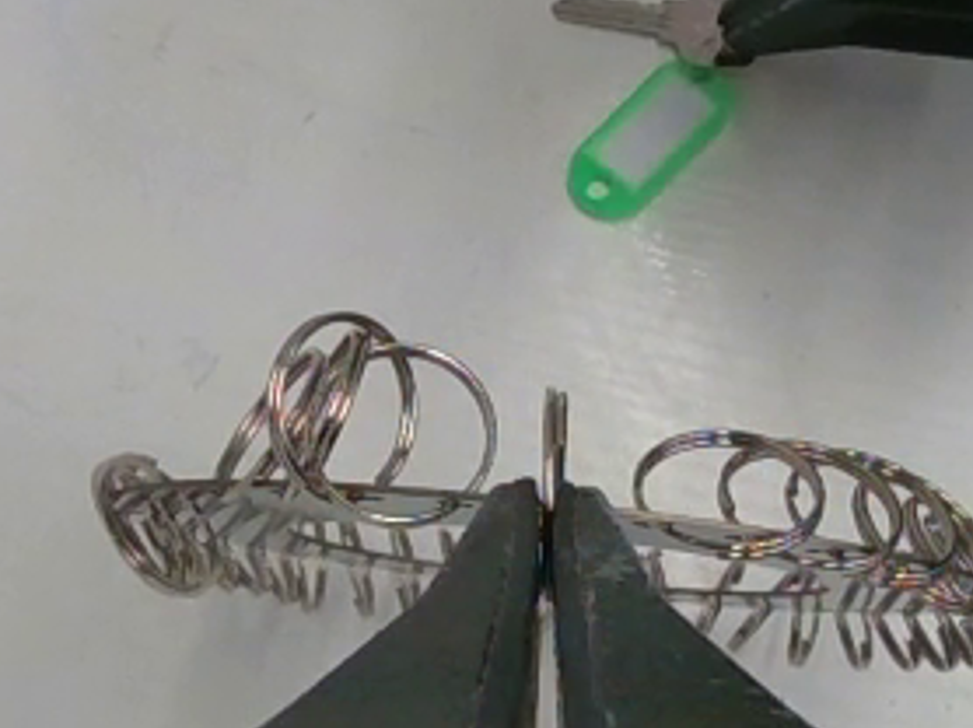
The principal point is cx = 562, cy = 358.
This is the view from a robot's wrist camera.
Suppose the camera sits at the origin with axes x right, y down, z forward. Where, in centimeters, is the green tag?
(2.8, -5.9, 33.9)
